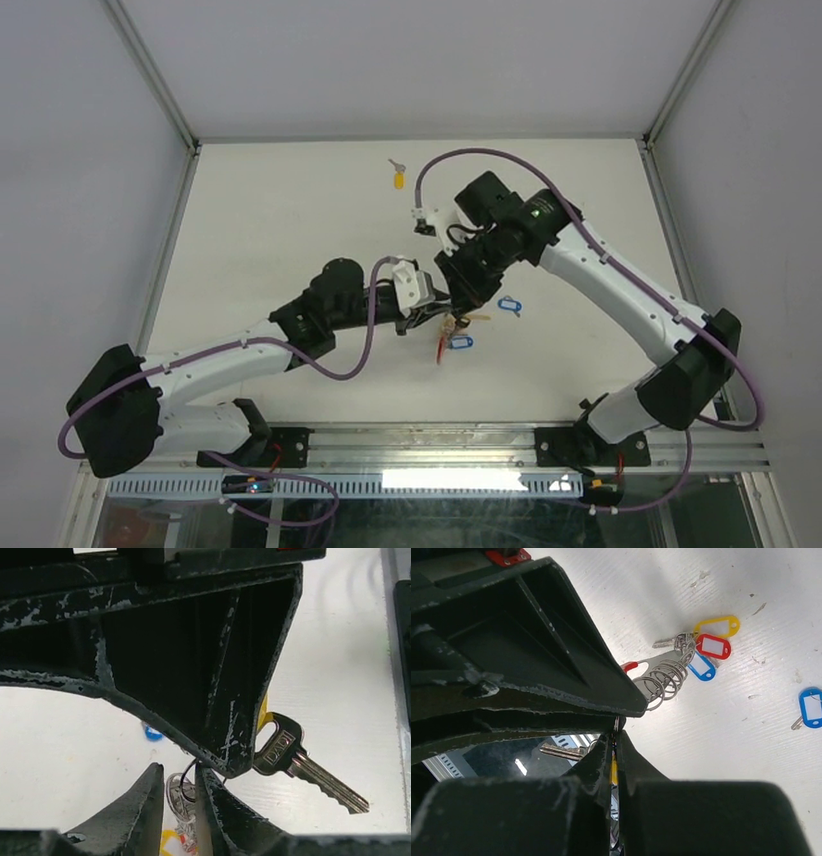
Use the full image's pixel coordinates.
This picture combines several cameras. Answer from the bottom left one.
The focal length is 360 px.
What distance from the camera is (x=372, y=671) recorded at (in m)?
0.397

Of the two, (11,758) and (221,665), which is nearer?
(221,665)

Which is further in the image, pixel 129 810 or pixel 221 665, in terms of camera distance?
pixel 221 665

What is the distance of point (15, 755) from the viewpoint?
396mm

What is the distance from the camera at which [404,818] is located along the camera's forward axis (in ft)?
1.012

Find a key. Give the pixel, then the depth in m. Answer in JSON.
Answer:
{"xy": [296, 761], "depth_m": 0.138}

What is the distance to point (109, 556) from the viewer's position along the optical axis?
0.235 ft

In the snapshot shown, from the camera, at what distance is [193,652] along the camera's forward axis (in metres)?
0.108

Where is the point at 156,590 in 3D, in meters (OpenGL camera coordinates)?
(-0.011, 0.024, -0.079)

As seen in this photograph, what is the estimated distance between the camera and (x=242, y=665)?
0.400 ft

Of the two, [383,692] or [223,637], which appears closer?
[223,637]

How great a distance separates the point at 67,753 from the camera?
389 millimetres

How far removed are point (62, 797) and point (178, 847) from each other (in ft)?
0.440

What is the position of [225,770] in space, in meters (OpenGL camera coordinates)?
(0.007, -0.026, -0.137)

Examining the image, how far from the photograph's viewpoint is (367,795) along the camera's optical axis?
32.3cm

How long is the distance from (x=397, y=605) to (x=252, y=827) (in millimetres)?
433

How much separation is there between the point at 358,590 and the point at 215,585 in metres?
0.437

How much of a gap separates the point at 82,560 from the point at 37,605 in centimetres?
1.2
